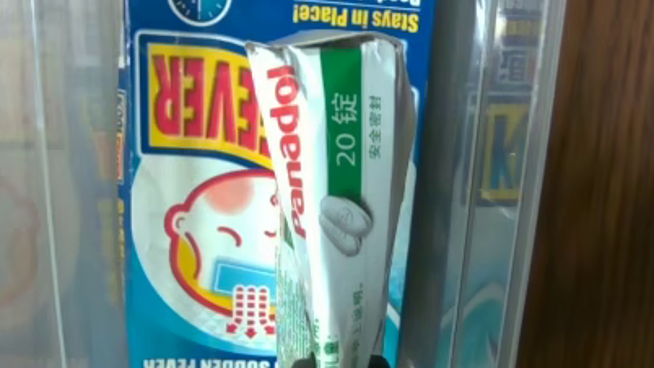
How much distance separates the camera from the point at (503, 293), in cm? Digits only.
23.3
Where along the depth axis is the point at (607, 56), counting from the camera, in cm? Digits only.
21.4
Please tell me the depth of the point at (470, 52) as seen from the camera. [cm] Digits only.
21.2
